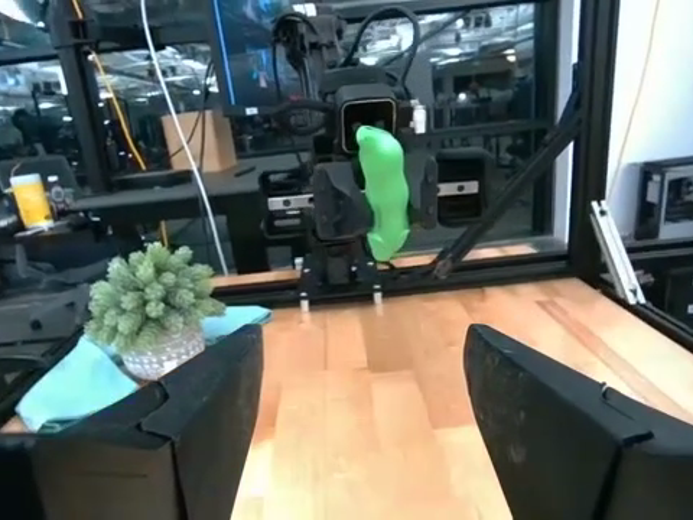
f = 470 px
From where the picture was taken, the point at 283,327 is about 63.4 centimetres away.
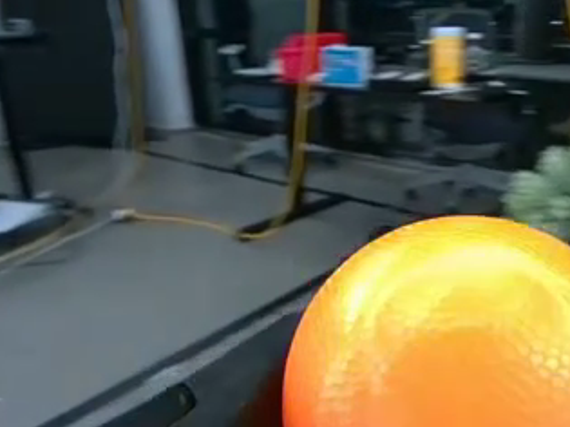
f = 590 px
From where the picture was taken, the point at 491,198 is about 313.2 centimetres away.
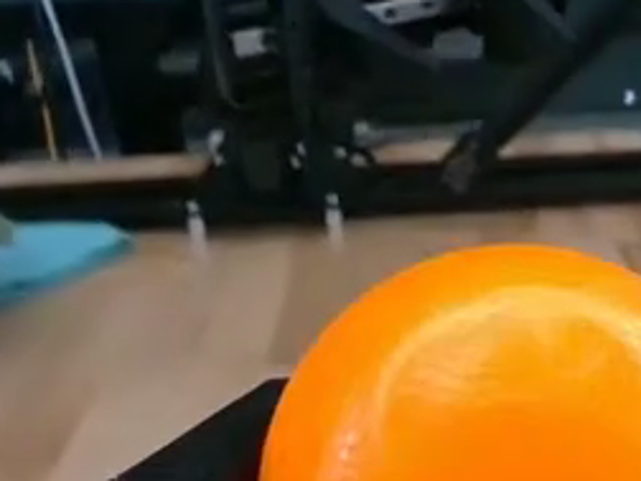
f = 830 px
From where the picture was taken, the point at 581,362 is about 6.5 centimetres away.
